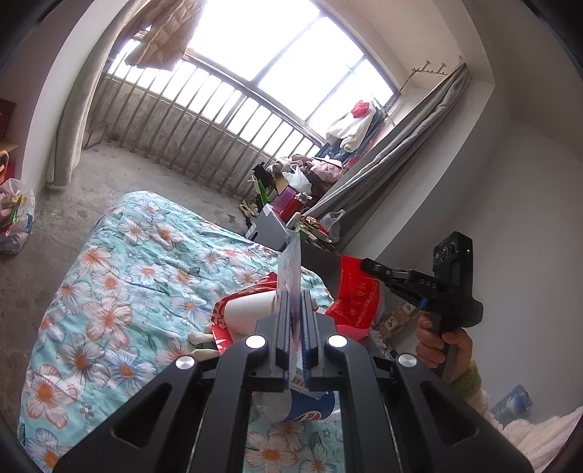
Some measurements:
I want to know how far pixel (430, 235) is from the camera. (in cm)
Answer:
approx. 164.0 centimeters
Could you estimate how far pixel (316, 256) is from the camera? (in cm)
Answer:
approx. 138.0 centimeters
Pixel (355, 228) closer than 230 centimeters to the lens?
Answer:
yes
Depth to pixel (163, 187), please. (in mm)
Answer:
approx. 1576 millimeters
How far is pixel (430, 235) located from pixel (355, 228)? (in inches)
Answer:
approx. 26.9 inches
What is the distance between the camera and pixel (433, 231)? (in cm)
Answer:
approx. 162.0 centimeters
